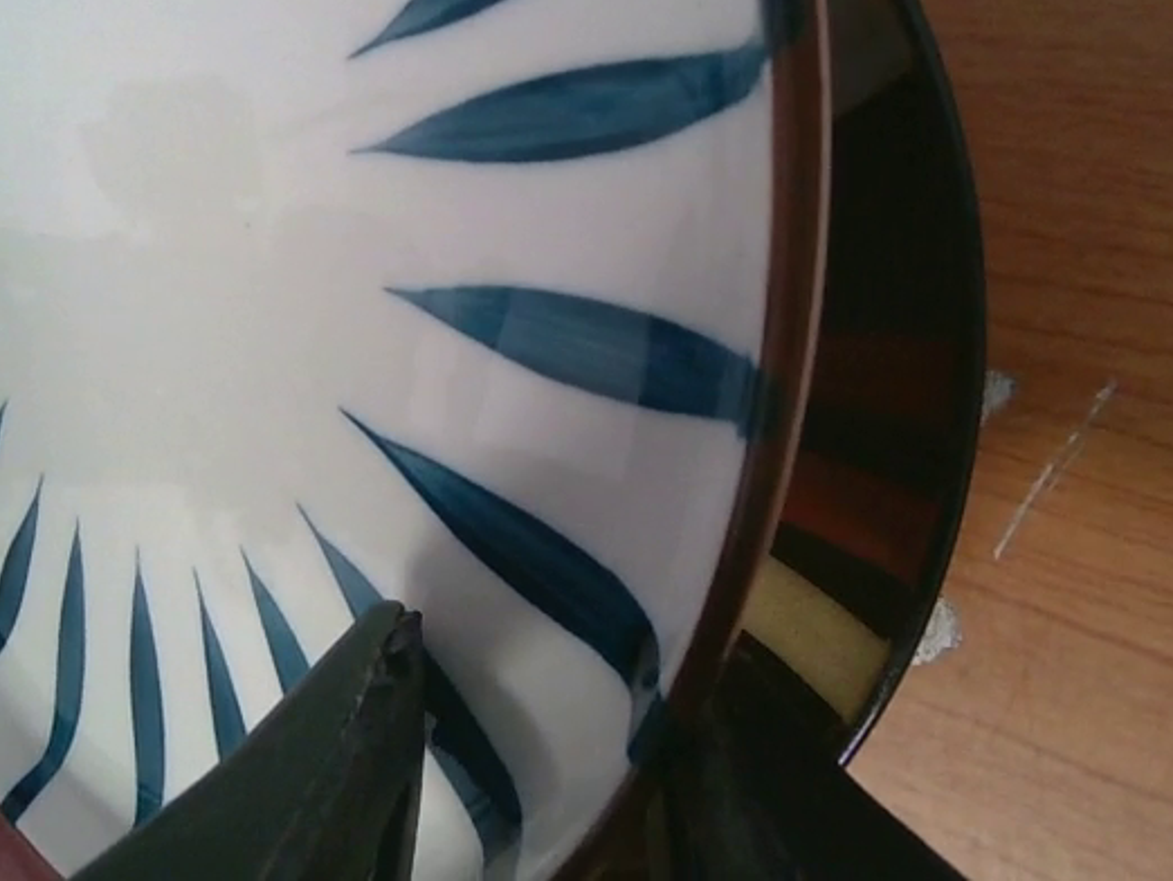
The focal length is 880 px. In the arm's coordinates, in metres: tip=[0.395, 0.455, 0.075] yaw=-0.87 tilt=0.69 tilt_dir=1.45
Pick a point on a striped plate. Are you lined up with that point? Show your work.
Striped plate: pixel (286, 232)
Spot straight below the gripper: (543, 636)
Gap right in the picture ~ -0.034 m
Gap up in the picture ~ 0.045 m
Picture right, in the arm's axes = (cos(yaw), sin(yaw)) = (cos(-0.87), sin(-0.87)) = (0.645, -0.764)
Picture up, in the arm's axes = (-sin(yaw), cos(yaw)) = (0.764, 0.645)
Move = gap right * picture right + gap up * picture up = -0.034 * (0.645, -0.764) + 0.045 * (0.764, 0.645) = (0.012, 0.055) m
New position = tip + move = (0.395, 0.455) + (0.012, 0.055) = (0.407, 0.510) m
Length of the move = sqrt(0.012**2 + 0.055**2) = 0.056 m
Lined up (within 0.02 m)? 0.056 >= 0.02, so no
